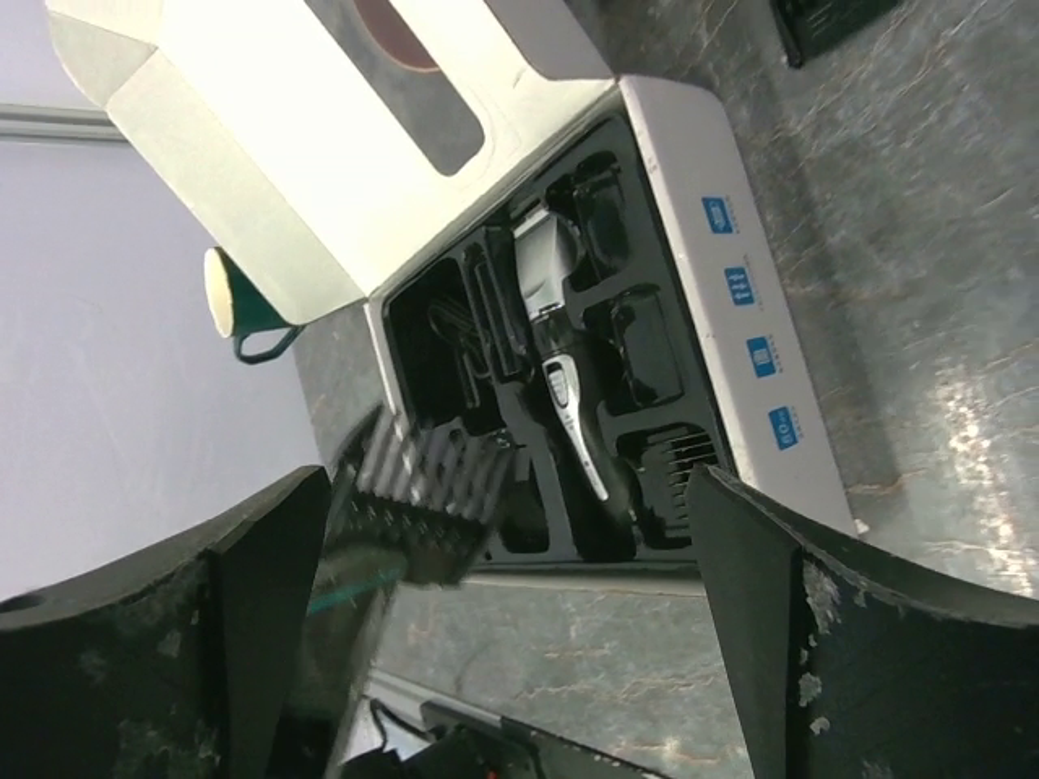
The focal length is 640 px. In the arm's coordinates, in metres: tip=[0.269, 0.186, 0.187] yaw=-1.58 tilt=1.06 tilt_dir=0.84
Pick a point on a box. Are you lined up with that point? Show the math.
Box: at (362, 146)
Going straight down, the gripper lands at: (863, 376)
Error right in the image ≈ -0.239 m
Error up in the image ≈ 0.103 m
Image right, in the arm's axes = (cos(yaw), sin(yaw)) = (cos(-1.58), sin(-1.58)) = (-0.009, -1.000)
Image up, in the arm's axes = (-sin(yaw), cos(yaw)) = (1.000, -0.009)
Move = error right × image right + error up × image up = -0.239 × (-0.009, -1.000) + 0.103 × (1.000, -0.009) = (0.105, 0.238) m
New position = tip + move = (0.269, 0.186) + (0.105, 0.238) = (0.374, 0.424) m
Length of the move = √(0.105² + 0.238²) = 0.260 m
Lined up (within 0.02 m)? 0.260 ≥ 0.02, so no
